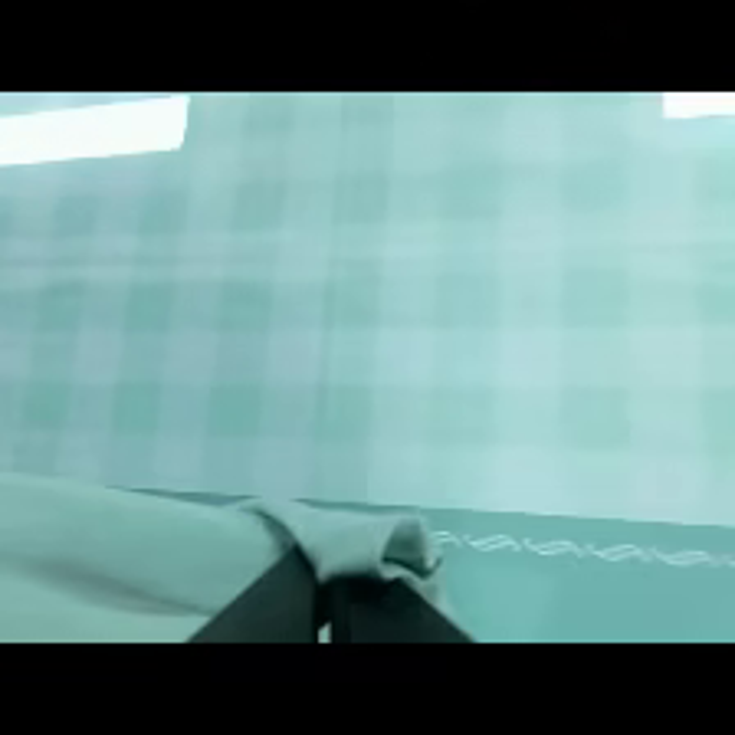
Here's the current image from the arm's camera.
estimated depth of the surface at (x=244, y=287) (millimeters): 551
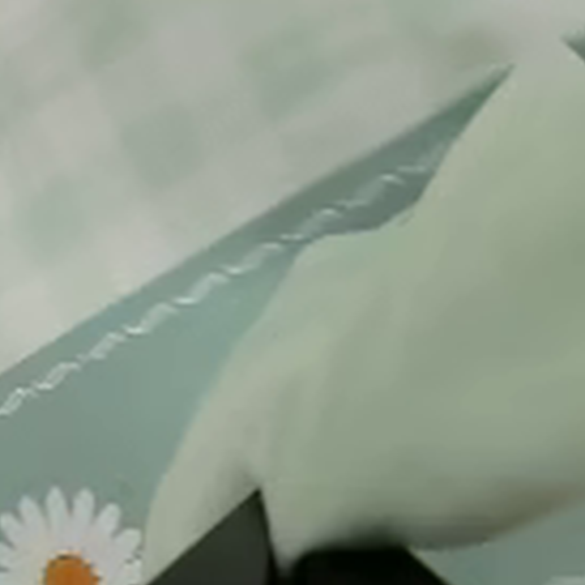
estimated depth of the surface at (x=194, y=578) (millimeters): 144
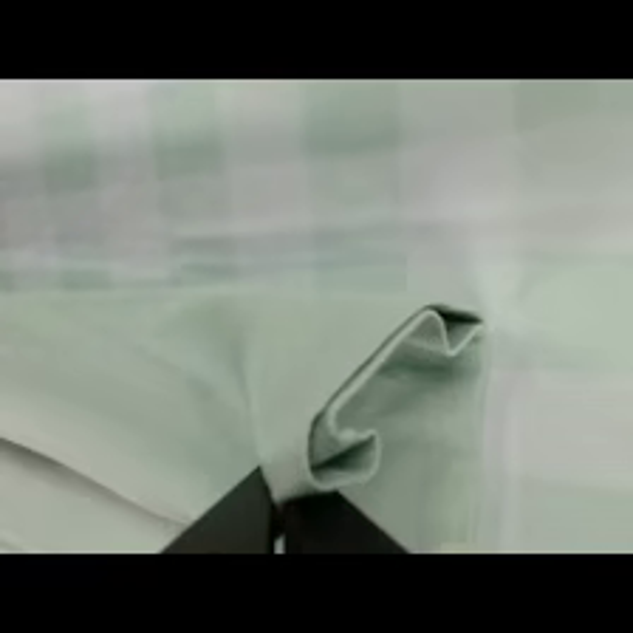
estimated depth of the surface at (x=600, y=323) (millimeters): 210
